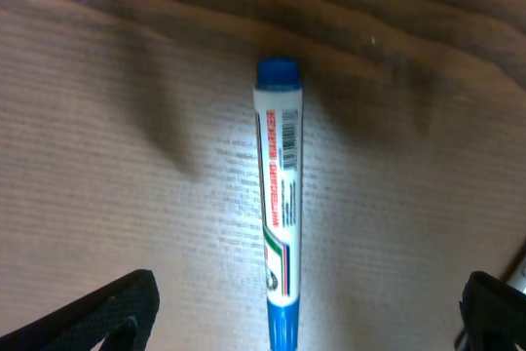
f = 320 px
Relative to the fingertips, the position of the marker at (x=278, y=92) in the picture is higher.
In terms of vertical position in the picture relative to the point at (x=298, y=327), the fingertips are further up.
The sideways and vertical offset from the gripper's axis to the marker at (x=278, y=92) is 0.008 meters to the left and 0.052 meters up.
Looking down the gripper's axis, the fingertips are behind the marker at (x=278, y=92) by 0.029 meters.
